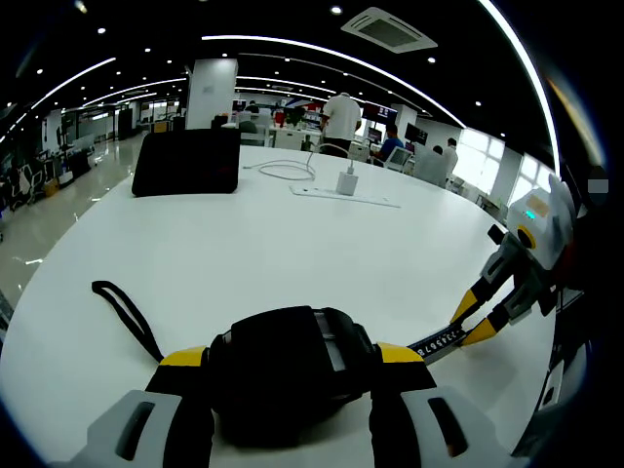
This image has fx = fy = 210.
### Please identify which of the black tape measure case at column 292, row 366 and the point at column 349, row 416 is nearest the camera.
The black tape measure case at column 292, row 366 is nearer.

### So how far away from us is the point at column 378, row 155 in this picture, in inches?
The depth is 116.3 inches.

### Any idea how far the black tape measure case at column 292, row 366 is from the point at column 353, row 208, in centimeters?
Roughly 39.6 centimeters.

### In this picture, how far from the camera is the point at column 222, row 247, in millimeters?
Estimated at 240 millimeters.

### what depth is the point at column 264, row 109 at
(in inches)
It's roughly 193.3 inches from the lens.

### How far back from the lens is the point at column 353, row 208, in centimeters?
Depth: 42.0 centimeters.

